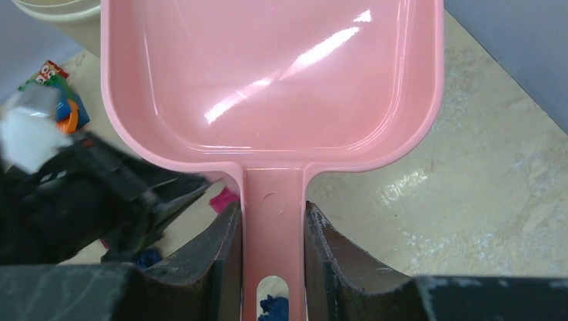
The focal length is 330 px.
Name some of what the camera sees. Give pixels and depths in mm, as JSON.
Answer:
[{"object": "pink dustpan", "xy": [268, 65], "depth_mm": 154}]

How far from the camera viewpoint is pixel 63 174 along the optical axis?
9.94 inches

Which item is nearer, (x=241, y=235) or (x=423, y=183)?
(x=241, y=235)

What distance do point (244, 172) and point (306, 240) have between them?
1.40 inches

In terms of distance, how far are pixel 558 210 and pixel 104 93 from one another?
45.8 cm

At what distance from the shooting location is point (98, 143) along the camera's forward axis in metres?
0.279

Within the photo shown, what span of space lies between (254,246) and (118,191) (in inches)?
6.75

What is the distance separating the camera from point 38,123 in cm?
25.7

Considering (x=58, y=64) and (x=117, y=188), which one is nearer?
(x=117, y=188)

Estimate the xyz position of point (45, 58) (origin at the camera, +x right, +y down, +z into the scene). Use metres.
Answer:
(-0.467, -0.199, 0.642)

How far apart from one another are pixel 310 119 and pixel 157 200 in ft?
0.588

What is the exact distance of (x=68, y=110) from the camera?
1.766ft

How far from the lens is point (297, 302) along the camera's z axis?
12.4cm

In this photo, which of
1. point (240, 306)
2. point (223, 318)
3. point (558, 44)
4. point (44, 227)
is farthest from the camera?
point (558, 44)

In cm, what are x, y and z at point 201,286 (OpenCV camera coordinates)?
(-1.5, 2.3, 6.0)

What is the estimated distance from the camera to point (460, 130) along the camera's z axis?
42.5 cm

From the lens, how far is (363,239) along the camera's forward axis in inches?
16.30

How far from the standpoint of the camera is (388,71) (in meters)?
0.153
